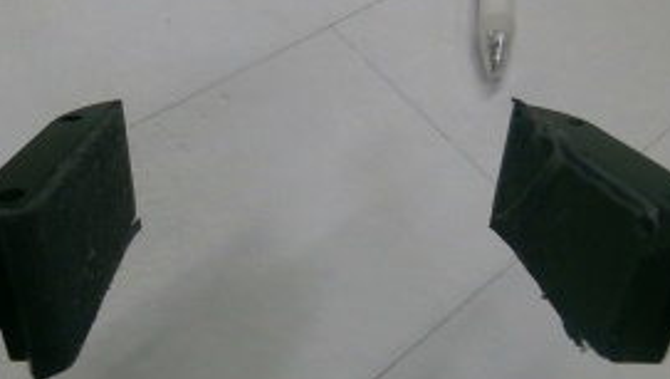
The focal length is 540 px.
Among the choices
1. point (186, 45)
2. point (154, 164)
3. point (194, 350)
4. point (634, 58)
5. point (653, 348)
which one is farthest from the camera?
point (634, 58)

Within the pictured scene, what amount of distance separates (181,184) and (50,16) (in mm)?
78

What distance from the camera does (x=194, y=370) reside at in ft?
0.388

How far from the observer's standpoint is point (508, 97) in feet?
0.571

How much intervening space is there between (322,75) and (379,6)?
1.54 inches

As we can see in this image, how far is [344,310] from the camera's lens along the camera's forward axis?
13.2 cm

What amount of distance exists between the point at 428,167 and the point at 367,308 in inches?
1.83

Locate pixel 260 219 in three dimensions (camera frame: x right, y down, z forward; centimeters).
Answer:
(-2.0, 0.8, 14.0)

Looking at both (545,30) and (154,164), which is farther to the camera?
(545,30)

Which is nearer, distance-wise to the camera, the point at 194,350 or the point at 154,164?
the point at 194,350

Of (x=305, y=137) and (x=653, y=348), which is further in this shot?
(x=305, y=137)

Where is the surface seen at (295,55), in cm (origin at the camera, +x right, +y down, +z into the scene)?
(-1.3, -4.2, 17.0)

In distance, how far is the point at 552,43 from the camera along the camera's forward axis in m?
0.189

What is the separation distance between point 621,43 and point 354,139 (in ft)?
0.345

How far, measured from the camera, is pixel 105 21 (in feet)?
0.546

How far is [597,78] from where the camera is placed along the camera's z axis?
0.184 meters

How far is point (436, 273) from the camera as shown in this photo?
14.0cm

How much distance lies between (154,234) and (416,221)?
0.227 feet

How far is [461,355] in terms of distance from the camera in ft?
0.428

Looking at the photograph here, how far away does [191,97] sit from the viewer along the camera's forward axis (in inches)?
6.15

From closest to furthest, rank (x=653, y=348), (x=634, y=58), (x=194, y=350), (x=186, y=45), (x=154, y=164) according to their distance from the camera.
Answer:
(x=653, y=348)
(x=194, y=350)
(x=154, y=164)
(x=186, y=45)
(x=634, y=58)

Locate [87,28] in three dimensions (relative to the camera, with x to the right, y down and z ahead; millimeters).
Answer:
(-79, -51, 164)
